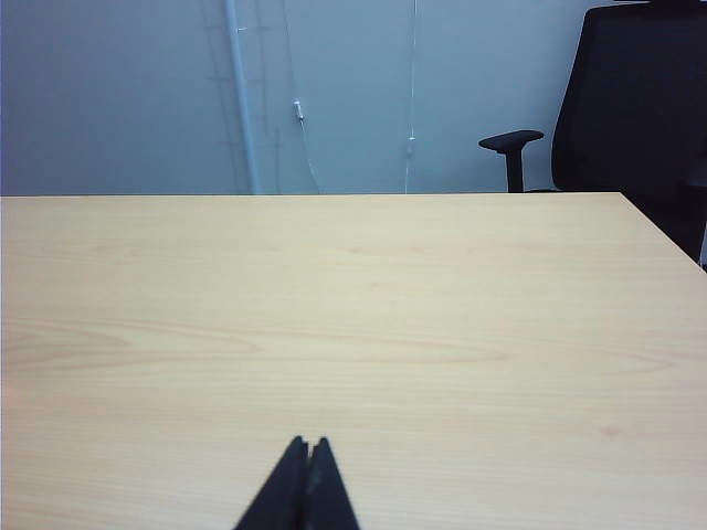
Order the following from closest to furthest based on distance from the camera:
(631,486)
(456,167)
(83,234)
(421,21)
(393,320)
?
(631,486) < (393,320) < (83,234) < (421,21) < (456,167)

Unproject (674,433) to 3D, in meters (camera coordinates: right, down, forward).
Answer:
(0.190, 0.103, 0.305)

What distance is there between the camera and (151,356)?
397 millimetres

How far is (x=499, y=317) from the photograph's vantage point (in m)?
0.43

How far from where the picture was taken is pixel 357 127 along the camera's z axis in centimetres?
184.0

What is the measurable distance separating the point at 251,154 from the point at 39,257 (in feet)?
4.67

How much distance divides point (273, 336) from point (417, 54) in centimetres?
152.2

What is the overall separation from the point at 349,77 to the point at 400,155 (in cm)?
32.7

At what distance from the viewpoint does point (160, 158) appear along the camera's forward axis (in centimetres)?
198.6

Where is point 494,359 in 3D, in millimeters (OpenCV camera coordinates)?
(101, 72, 377)

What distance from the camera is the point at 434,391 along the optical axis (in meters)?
0.35

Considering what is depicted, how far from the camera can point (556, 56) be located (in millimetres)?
1658

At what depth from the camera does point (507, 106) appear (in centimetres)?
174.2

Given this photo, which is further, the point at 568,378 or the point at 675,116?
the point at 675,116

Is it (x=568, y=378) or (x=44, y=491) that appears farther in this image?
(x=568, y=378)

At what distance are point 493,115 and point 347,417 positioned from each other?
163.2cm

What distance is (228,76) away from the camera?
1.81 m

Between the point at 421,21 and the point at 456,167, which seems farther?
the point at 456,167

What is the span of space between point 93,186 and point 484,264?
200.0 cm

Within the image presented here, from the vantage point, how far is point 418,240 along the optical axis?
57.8 cm

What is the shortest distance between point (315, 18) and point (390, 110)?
393mm

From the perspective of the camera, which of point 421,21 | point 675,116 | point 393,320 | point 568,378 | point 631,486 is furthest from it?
point 421,21

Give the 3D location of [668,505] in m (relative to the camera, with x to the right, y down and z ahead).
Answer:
(0.161, 0.126, 0.261)
